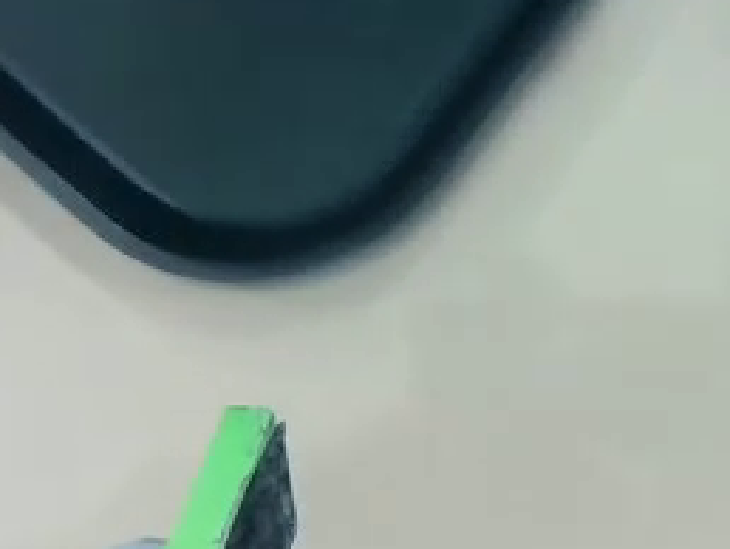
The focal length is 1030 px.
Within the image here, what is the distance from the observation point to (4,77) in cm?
24.3

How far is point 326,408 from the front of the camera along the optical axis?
25.1 cm

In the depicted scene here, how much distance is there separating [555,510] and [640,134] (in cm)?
9.8

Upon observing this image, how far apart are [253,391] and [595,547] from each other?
0.311 ft

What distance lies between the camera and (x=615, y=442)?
25.2 cm

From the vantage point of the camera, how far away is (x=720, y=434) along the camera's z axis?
0.827 feet

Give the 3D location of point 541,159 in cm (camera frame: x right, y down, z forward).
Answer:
(4.4, -2.8, 24.8)

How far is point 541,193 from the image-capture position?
0.249 meters

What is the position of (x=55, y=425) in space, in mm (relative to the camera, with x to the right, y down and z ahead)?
(-79, 39, 250)

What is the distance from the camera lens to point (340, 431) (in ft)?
0.823

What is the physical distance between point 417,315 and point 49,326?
92mm

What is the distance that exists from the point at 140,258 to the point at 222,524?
0.133 m

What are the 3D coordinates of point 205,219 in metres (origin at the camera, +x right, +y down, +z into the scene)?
(-0.039, -0.013, 0.246)

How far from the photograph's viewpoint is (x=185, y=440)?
0.822 feet

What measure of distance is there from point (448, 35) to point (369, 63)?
0.021 meters

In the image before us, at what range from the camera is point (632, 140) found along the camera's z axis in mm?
248

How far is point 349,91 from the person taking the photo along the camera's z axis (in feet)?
0.803

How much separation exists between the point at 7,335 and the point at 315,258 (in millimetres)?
84
